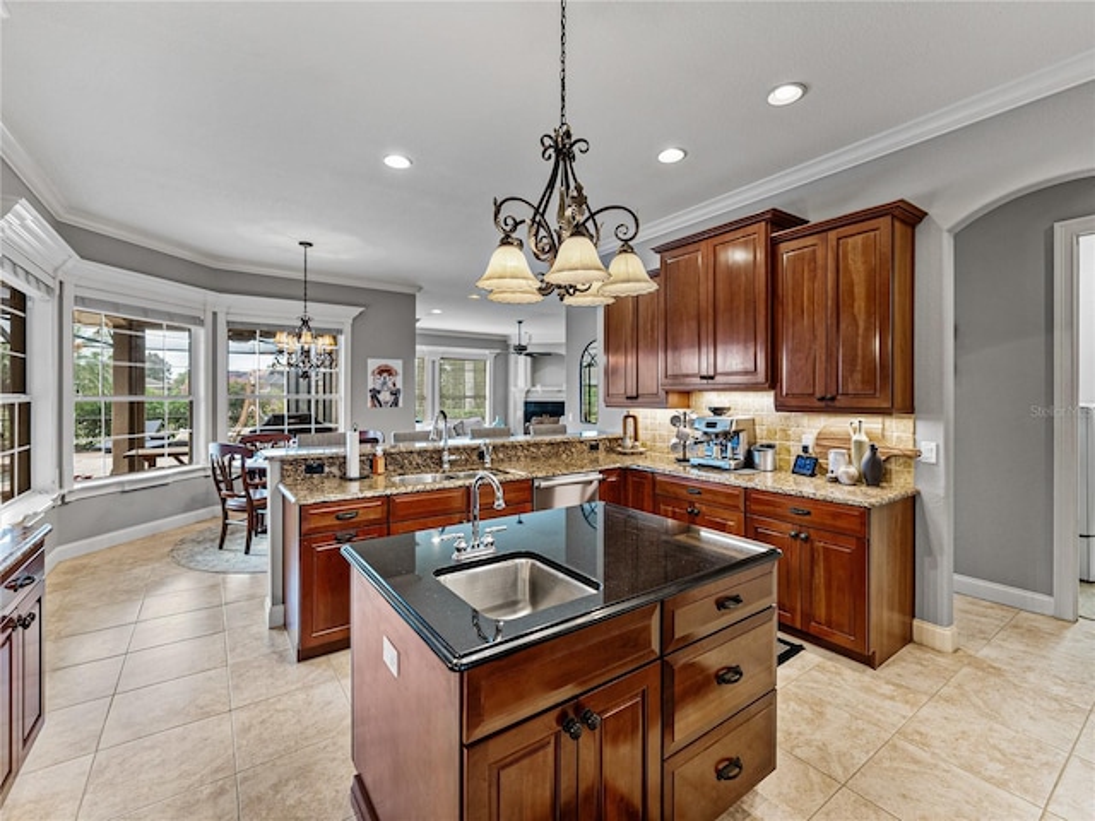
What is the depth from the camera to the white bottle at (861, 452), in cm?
313.1
